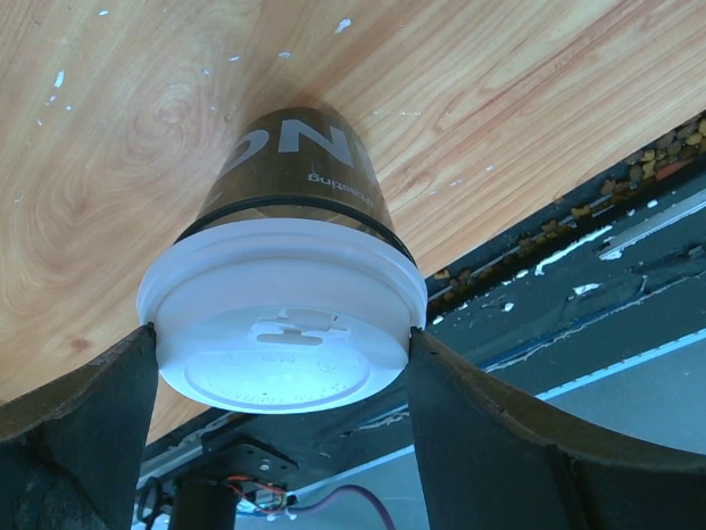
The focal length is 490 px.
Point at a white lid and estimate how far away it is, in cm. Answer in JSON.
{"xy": [281, 300], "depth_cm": 11.9}
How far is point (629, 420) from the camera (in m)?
0.380
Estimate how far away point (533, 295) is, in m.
0.295
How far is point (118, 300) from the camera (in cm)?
31.7
